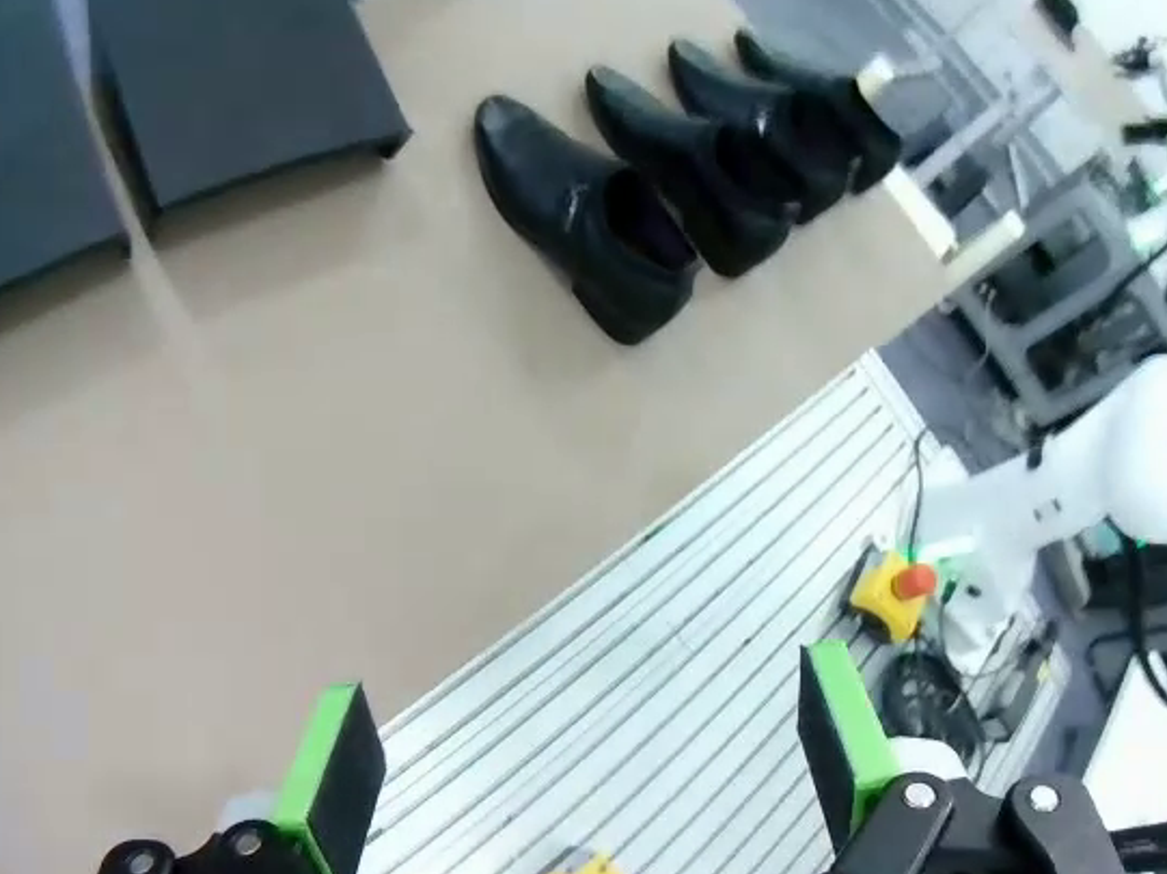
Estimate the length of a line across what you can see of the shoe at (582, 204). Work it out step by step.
Physical span ≈ 10.3 cm
Endpoints: (535, 247), (625, 166)
Span in pixels = √((625 − 535)² + (247 − 166)²) = 121 px
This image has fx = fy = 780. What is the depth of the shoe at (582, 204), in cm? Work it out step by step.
Distance from the camera = focal length × physical span ÷ span in pixels = 780 × 10.3 ÷ 121 = 66.4 cm
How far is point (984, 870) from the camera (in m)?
0.099
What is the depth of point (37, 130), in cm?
41.5
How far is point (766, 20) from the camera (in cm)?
278.9
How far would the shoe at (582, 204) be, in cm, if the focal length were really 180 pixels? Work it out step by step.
Distance from the camera = focal length × physical span ÷ span in pixels = 180 × 10.3 ÷ 121 = 15.3 cm
